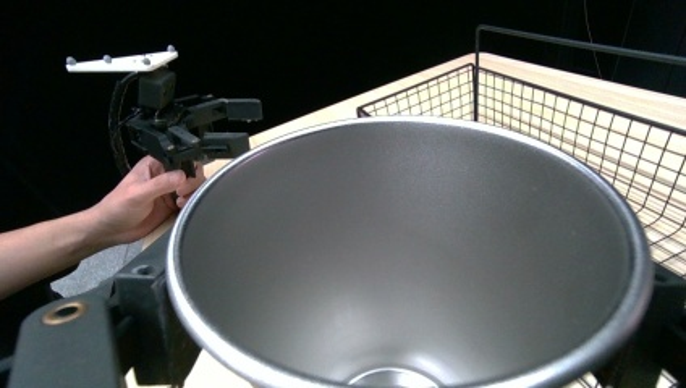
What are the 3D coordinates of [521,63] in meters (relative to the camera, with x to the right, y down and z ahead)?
(0.285, -0.207, 0.555)

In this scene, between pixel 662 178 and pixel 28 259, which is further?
pixel 28 259

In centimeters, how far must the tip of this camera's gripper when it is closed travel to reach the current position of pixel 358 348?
4.6

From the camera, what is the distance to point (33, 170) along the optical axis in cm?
111.0

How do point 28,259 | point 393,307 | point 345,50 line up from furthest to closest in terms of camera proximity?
point 345,50 → point 28,259 → point 393,307

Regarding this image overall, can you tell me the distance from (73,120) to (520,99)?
1.220m

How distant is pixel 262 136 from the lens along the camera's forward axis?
0.555 metres

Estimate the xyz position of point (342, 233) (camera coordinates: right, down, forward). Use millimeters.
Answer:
(0, 13, 114)

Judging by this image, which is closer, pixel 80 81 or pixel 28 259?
pixel 28 259

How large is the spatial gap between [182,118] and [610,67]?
165.6cm

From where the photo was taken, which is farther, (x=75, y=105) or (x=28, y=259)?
(x=75, y=105)

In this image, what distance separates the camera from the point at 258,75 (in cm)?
112.0

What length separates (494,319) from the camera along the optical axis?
9.3cm

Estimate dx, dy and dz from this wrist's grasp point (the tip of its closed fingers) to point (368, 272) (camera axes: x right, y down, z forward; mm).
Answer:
(0, 20, 5)

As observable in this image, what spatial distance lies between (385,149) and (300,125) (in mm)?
463

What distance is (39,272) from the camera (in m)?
0.370

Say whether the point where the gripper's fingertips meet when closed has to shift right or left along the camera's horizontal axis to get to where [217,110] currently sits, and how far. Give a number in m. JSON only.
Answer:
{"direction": "left", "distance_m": 0.153}

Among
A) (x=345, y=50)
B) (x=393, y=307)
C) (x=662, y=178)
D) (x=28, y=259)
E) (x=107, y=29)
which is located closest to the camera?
(x=393, y=307)

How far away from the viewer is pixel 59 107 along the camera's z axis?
1.041 metres

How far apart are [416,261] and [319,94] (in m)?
1.159

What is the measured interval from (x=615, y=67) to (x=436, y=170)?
1.716 metres

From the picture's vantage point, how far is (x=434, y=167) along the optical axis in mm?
107

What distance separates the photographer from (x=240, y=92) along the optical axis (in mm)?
1131

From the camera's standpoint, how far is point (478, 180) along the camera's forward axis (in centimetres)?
9.8

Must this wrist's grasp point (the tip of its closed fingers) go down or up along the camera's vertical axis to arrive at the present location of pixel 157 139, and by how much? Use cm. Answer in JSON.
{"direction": "up", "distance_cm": 5.5}

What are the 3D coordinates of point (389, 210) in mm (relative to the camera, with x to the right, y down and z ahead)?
(15, 6, 115)

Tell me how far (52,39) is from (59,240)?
35.38 inches
